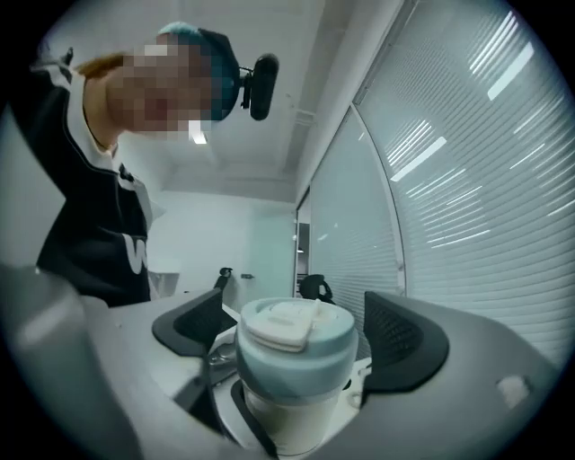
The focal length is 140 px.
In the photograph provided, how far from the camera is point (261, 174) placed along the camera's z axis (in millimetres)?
2820

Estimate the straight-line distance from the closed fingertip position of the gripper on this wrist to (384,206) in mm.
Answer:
655

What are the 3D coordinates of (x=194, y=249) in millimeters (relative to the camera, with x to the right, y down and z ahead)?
(-1715, 372, 2150)

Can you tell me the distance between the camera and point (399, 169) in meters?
0.472

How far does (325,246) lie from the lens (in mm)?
1165

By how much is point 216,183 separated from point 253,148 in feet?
3.470

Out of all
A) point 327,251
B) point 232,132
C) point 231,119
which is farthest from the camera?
point 232,132

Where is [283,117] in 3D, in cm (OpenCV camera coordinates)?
(-9.9, -175.0, 178.7)

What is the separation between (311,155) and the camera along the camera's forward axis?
1.823m

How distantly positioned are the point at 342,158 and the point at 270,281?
2.046m

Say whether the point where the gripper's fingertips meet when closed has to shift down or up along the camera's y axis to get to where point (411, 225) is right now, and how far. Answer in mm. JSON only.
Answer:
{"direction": "up", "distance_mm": 63}

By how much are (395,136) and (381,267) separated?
0.620 metres

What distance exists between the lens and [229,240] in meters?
2.299

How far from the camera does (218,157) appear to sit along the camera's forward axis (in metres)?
2.535

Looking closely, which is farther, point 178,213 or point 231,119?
point 178,213

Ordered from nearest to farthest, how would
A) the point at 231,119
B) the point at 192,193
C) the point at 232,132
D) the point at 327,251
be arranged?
1. the point at 327,251
2. the point at 231,119
3. the point at 232,132
4. the point at 192,193

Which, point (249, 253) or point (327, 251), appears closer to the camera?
point (327, 251)

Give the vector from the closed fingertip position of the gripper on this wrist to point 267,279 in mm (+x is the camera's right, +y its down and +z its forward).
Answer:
(-373, 814, 2099)

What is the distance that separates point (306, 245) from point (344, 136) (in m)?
1.852

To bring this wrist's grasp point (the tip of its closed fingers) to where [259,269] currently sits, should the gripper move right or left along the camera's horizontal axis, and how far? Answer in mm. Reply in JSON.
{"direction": "left", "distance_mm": 513}

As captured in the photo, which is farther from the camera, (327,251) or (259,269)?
(259,269)

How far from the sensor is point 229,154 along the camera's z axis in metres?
2.576

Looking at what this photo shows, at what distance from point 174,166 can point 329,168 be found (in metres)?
3.541

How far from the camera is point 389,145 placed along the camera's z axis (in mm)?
516

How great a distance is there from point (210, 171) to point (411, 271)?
137.83 inches

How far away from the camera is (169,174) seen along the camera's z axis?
246.1 cm

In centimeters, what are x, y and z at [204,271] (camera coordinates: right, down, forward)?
(-147.5, 74.6, 207.4)
